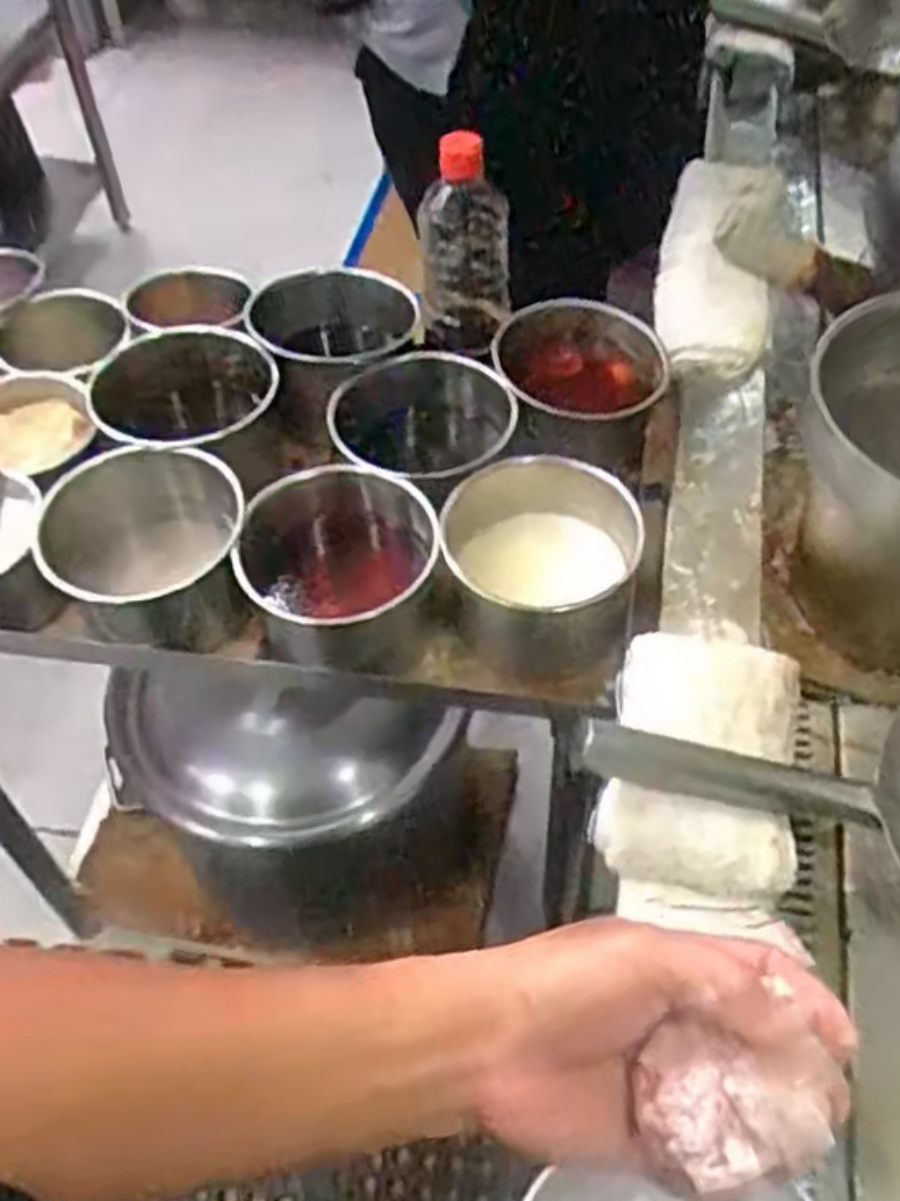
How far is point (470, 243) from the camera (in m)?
0.859
